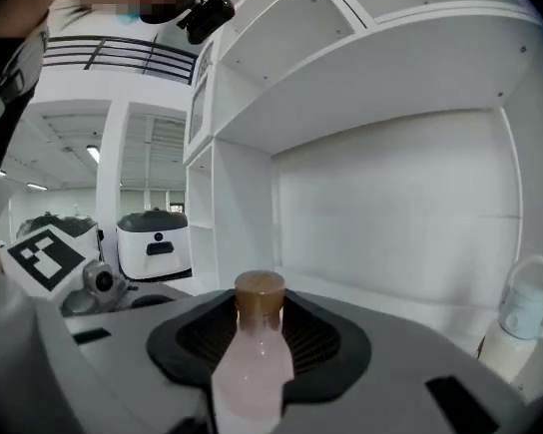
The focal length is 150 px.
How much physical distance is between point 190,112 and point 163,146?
2859 mm

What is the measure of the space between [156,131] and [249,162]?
2.719 meters

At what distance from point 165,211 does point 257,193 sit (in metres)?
0.765

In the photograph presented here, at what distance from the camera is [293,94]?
23.6 cm

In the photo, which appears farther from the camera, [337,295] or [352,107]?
[337,295]

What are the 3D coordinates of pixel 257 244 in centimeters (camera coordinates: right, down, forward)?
(-4.8, 9.3, 49.5)

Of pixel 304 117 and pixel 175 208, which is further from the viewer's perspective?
pixel 175 208

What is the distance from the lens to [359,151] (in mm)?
357

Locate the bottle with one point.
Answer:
[255,353]

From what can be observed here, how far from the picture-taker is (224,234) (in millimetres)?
410

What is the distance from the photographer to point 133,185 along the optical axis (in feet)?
12.816

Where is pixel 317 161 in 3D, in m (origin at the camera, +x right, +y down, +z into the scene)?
(0.146, -0.175, 0.449)

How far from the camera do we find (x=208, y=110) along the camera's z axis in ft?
1.258

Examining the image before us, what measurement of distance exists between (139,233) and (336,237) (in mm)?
1018

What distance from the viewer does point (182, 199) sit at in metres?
5.754

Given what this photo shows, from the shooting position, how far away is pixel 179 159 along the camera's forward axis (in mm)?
3258

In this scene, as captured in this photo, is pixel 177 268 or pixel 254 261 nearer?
pixel 254 261

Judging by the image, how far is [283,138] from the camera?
16.59 inches
